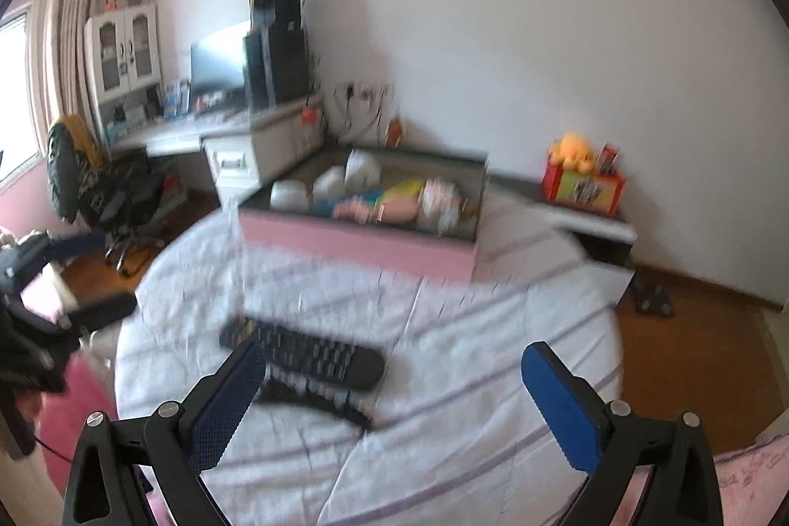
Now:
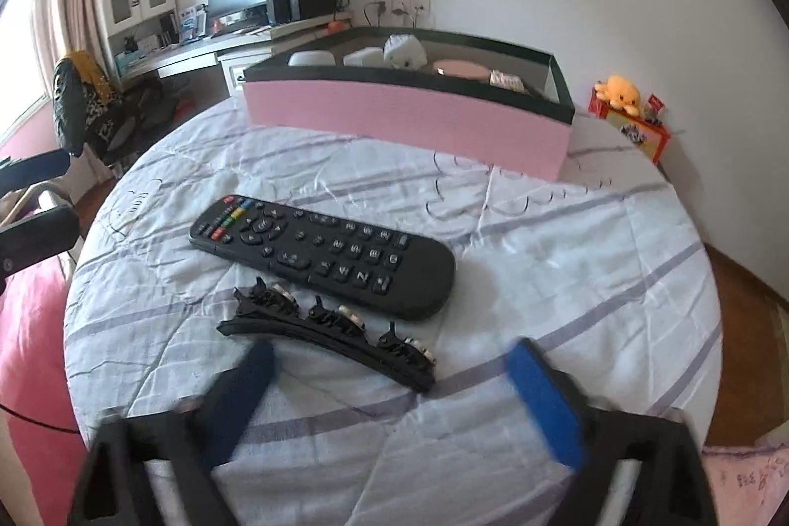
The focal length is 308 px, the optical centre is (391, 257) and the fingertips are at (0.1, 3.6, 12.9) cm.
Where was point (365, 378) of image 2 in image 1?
[334, 424]
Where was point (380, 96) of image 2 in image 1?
[340, 238]
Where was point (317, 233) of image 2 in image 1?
[303, 346]
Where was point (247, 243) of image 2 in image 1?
[261, 351]
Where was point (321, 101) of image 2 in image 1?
[297, 234]
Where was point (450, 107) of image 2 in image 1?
[390, 246]
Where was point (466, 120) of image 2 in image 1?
[400, 252]
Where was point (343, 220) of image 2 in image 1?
[318, 338]
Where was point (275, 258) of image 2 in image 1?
[279, 361]
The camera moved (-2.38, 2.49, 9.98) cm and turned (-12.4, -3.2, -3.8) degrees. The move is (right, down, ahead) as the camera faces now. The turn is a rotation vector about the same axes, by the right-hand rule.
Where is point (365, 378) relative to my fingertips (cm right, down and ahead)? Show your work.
Same point in image 1: (334, 424)
Lens distortion: too large to triangulate
Estimated depth ≈ 10.8 cm
Right of the camera ≈ -0.9 cm
Down from the camera ≈ 4.5 cm
Offset = (right, down, depth) − fingertips = (-0.9, 4.5, 10.8) − (0.1, 3.6, 12.9) = (-1.0, 0.9, -2.1) cm
Is that point where the fingertips would close? yes
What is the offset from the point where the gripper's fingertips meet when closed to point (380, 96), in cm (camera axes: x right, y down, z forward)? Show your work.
Same point in image 1: (340, 238)
Lens distortion: too large to triangulate
Estimated depth ≈ 19.9 cm
Right of the camera ≈ -0.8 cm
Down from the camera ≈ -11.5 cm
Offset = (right, down, depth) − fingertips = (-0.8, -11.5, 19.9) − (0.1, 3.6, 12.9) = (-0.9, -15.1, 7.0) cm
Is that point where the fingertips would close? no
